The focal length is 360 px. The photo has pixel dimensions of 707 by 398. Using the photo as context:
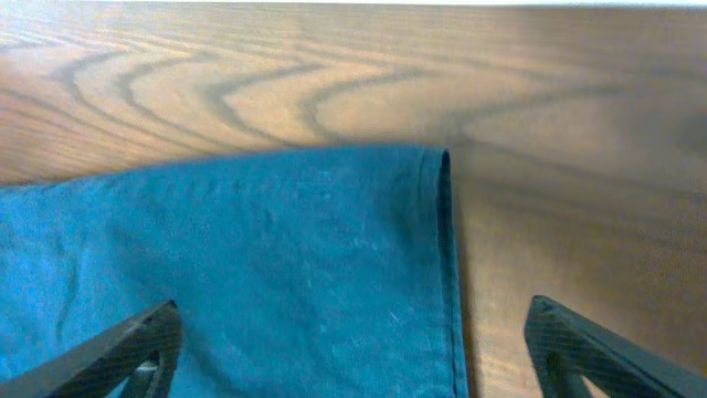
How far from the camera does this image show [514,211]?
0.213m

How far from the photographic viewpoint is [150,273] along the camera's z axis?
0.270 metres

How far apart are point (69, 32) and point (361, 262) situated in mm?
426

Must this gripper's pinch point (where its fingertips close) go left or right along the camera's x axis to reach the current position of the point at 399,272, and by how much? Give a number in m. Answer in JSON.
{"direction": "right", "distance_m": 0.030}

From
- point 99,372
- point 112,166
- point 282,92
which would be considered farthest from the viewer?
point 112,166

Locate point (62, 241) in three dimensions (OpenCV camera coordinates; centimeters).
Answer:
(-24.6, 3.8, 30.4)

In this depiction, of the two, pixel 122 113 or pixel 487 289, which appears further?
pixel 122 113

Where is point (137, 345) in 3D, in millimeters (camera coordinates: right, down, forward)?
(-47, 32, 78)

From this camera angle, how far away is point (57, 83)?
1.226ft

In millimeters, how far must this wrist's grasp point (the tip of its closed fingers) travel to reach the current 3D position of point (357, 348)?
132

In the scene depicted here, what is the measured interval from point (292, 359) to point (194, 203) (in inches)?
5.49

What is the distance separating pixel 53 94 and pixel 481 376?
467 mm

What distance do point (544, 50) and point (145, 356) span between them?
0.894 ft

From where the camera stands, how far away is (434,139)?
24.1 cm

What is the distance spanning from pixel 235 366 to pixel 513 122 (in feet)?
0.783

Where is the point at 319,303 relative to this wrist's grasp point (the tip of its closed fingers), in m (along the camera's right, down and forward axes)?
(-0.019, 0.033, 0.134)

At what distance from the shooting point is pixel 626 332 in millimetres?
181

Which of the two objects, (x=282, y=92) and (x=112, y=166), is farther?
(x=112, y=166)

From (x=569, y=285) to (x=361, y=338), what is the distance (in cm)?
12.1

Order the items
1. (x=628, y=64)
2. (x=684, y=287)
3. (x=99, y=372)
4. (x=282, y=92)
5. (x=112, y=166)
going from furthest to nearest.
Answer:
(x=112, y=166) → (x=282, y=92) → (x=628, y=64) → (x=684, y=287) → (x=99, y=372)

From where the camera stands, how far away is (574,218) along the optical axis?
20.4cm

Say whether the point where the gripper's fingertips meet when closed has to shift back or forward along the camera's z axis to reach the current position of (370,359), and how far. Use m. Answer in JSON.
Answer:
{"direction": "forward", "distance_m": 0.116}

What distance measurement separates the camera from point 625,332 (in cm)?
18.1

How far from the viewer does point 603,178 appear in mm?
206

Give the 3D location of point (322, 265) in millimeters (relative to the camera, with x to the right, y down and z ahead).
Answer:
(-19, 45, 236)

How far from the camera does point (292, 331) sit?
0.749 ft
